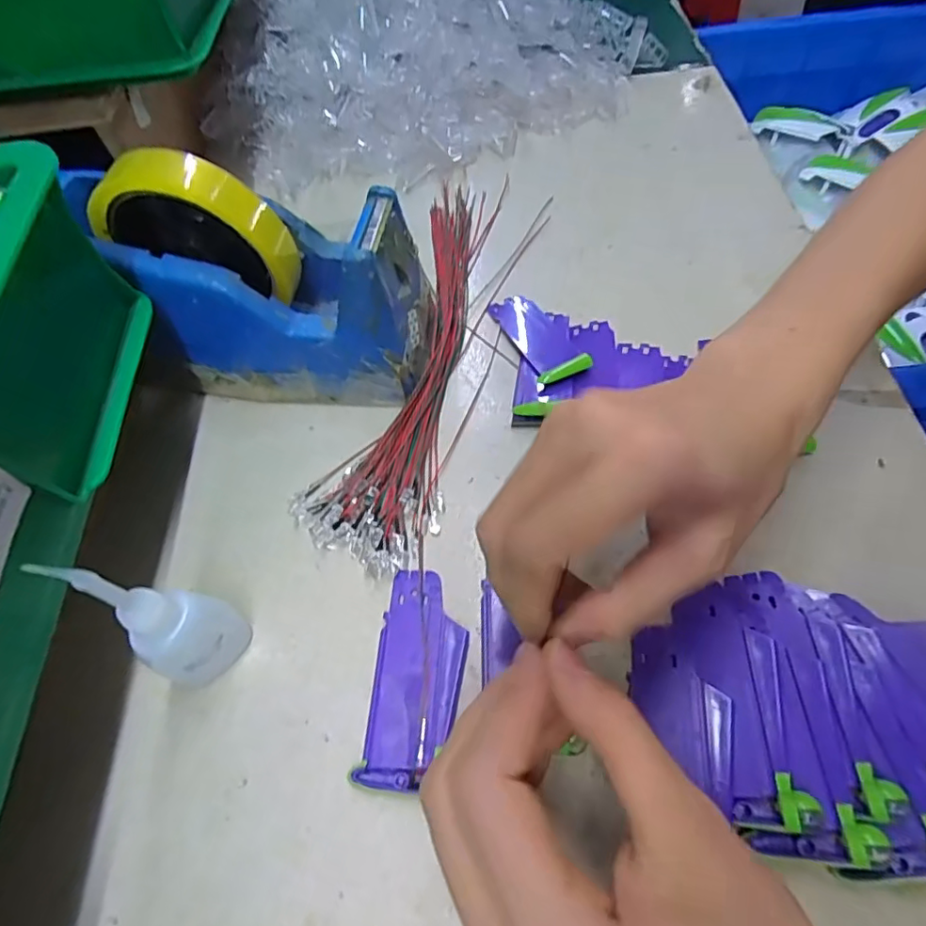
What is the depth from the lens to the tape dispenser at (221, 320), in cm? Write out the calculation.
Edges: (100, 254), (423, 271)
Real span parallel to the image plane ~ 17.0 cm
Span in the image = sqrt((423 - 100)**2 + (271 - 254)**2) = 323 px
Focal length ~ 560 px
Distance = focal length * real span / span in the image = 560 * 17.0 / 323 = 29.5 cm
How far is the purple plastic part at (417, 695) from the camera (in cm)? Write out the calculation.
Edges: (434, 572), (388, 791)
Real span parallel to the image plane ~ 9.6 cm
Span in the image = sqrt((434 - 388)**2 + (791 - 572)**2) = 224 px
Distance = focal length * real span / span in the image = 560 * 9.6 / 224 = 24.0 cm
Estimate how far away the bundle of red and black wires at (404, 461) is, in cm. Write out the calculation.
Edges: (504, 184), (334, 549)
Real span parallel to the image plane ~ 24.1 cm
Span in the image = sqrt((504 - 334)**2 + (549 - 184)**2) = 403 px
Distance = focal length * real span / span in the image = 560 * 24.1 / 403 = 33.5 cm
